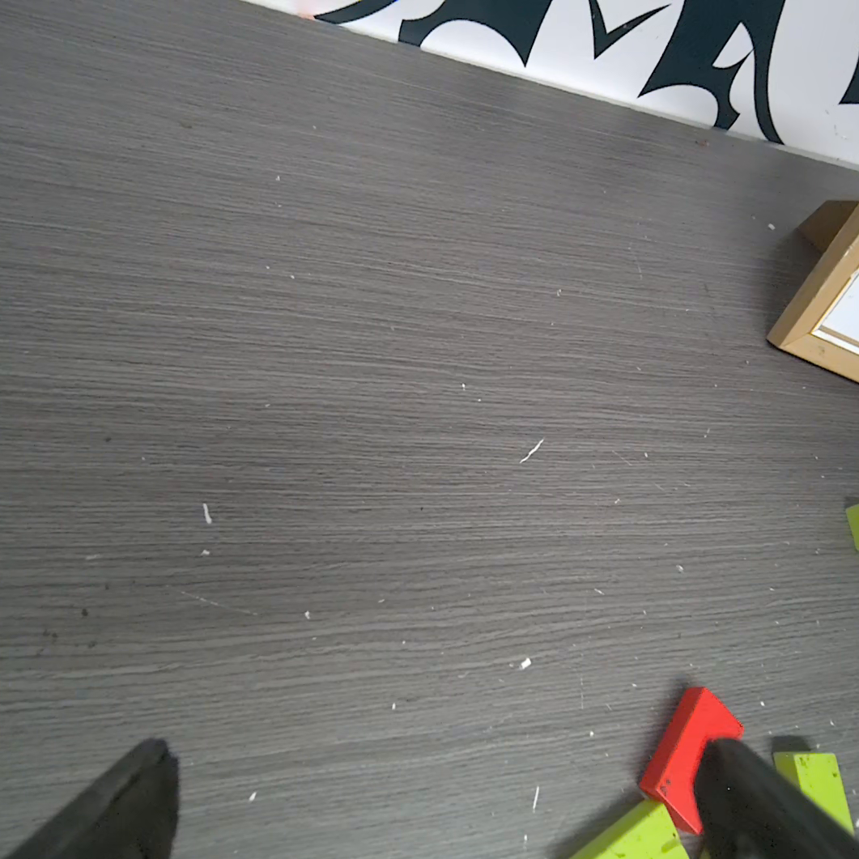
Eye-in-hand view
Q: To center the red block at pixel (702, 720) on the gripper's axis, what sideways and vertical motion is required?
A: 14 centimeters right / 15 centimeters down
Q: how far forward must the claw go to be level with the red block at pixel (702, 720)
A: 13 centimeters
